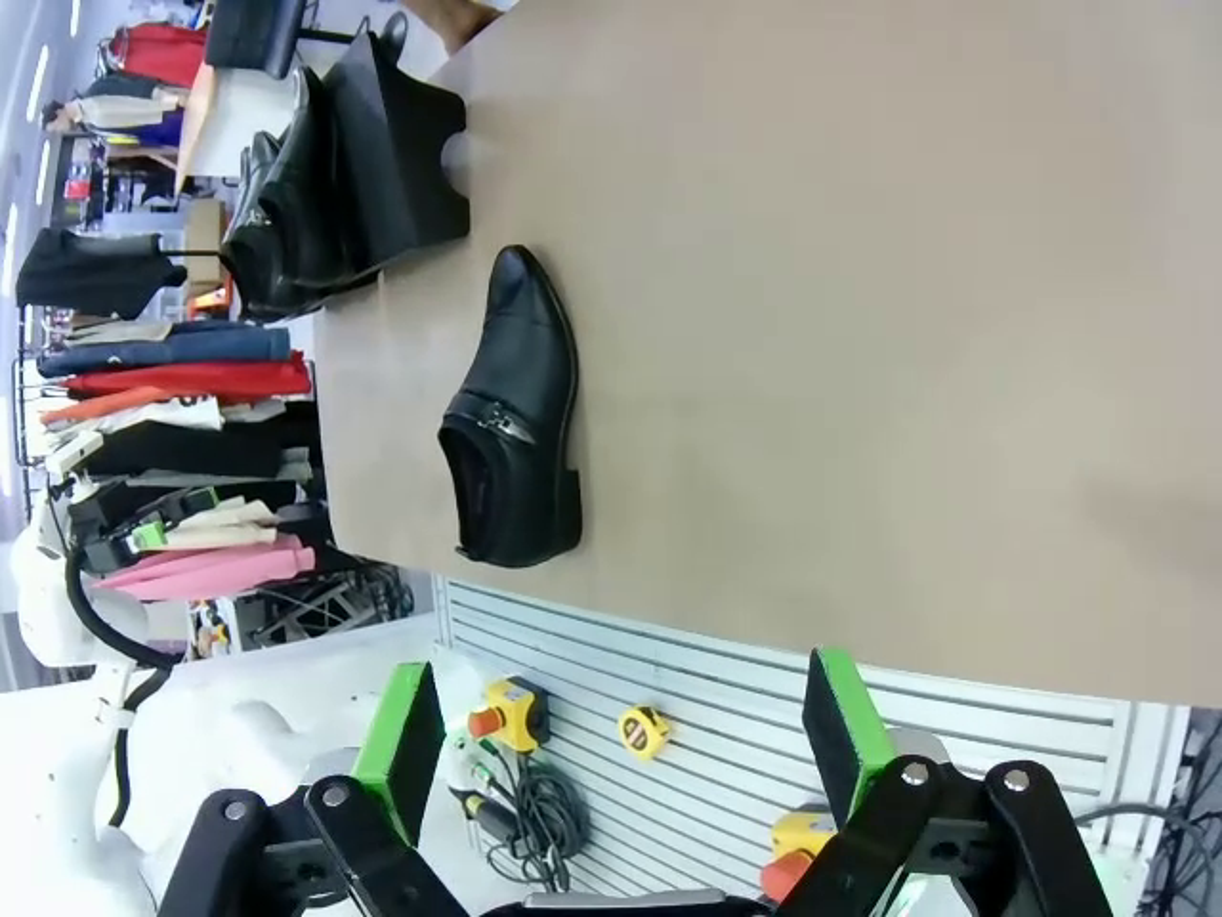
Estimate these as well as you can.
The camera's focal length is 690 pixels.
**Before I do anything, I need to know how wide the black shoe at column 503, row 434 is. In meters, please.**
The width across the black shoe at column 503, row 434 works out to 0.101 meters.

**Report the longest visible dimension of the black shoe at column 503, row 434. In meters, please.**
Tip to tip, the black shoe at column 503, row 434 measures about 0.273 meters.

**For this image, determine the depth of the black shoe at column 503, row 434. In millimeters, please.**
The z-distance from the camera to the black shoe at column 503, row 434 is 542 millimeters.

